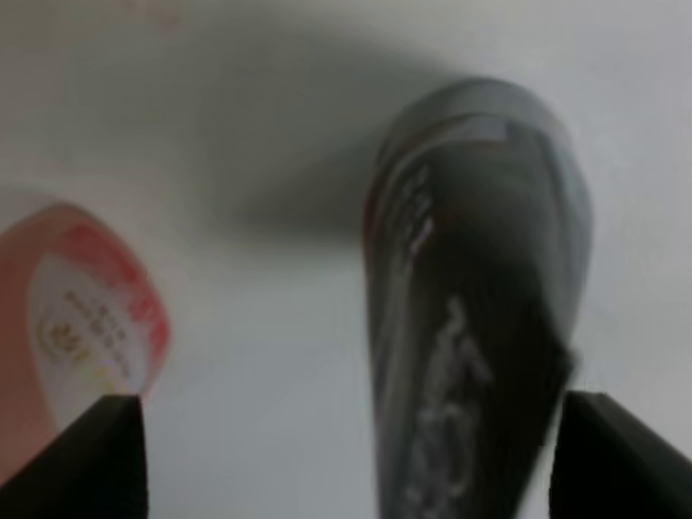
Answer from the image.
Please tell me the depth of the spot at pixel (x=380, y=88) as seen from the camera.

~19.1 cm

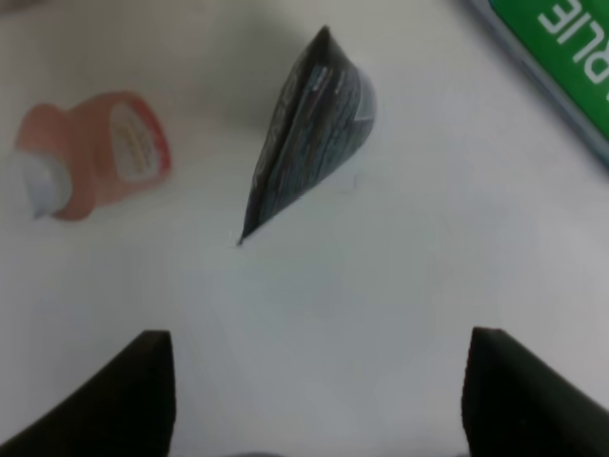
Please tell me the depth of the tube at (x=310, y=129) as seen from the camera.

~21.3 cm

